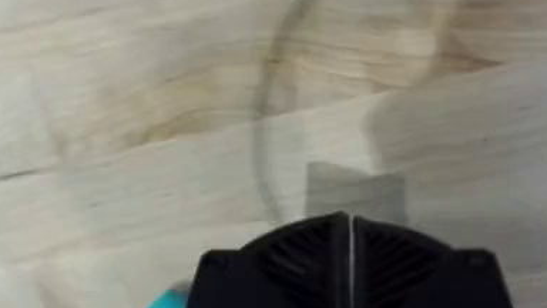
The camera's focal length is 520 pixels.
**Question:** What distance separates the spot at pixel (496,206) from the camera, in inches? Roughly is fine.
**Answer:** 8 inches

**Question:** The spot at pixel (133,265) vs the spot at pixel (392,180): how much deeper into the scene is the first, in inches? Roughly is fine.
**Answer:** 2 inches

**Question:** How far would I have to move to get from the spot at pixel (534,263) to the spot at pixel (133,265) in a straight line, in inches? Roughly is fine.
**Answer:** 8 inches

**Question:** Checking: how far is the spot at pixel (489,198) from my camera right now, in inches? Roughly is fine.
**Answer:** 8 inches

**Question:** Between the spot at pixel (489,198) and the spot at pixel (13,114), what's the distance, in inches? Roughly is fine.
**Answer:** 9 inches

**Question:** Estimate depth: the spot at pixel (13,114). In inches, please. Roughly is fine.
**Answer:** 11 inches

